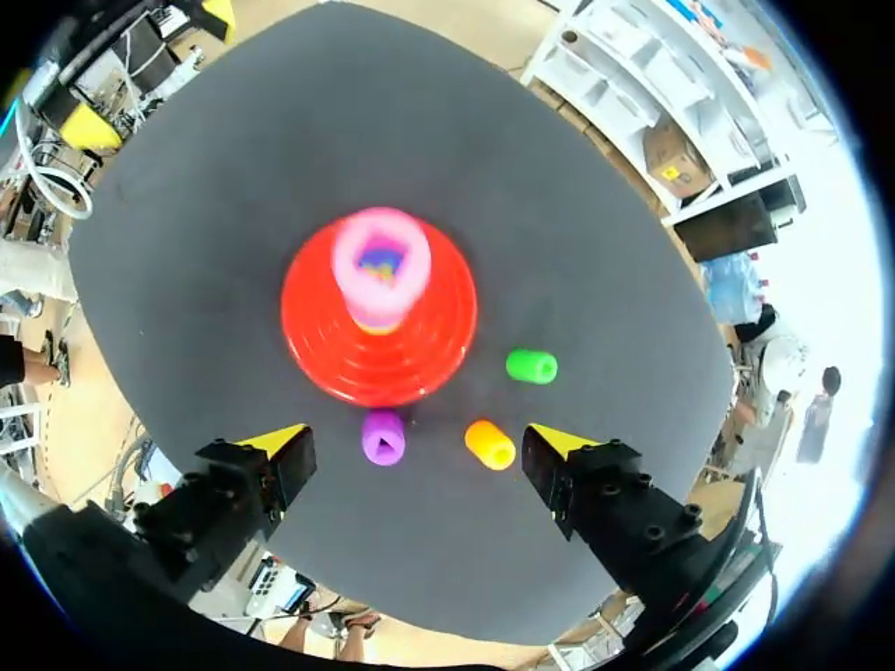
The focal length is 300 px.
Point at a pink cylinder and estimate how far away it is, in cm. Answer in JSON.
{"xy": [383, 290], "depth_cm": 10.0}
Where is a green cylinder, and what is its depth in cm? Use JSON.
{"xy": [526, 366], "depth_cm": 24.3}
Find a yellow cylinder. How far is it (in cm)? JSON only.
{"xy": [490, 443], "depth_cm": 22.5}
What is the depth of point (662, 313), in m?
0.323
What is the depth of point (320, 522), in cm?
24.1
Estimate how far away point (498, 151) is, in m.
0.291
